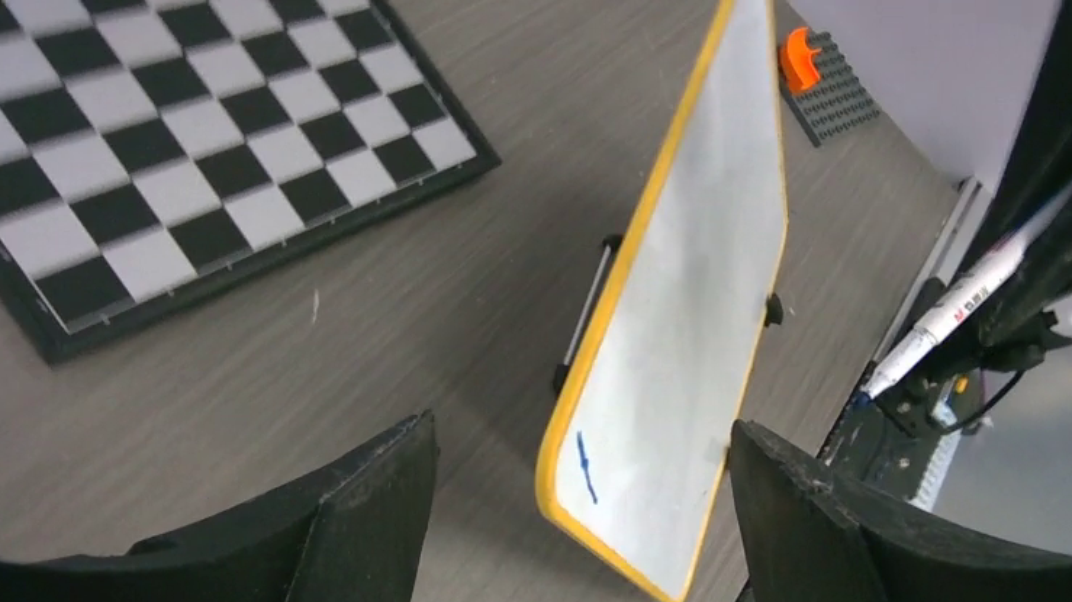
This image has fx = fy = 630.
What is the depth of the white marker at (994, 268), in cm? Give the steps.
Real span ≈ 9.3 cm
Opposite edges: (863, 393), (1068, 198)
Span in pixels = √((1068 − 863)² + (393 − 198)²) = 283 px
Distance = focal length × real span ÷ span in pixels = 630 × 9.3 ÷ 283 = 20.7 cm
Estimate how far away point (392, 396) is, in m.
0.426
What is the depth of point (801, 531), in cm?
9.7
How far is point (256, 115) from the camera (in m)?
0.422
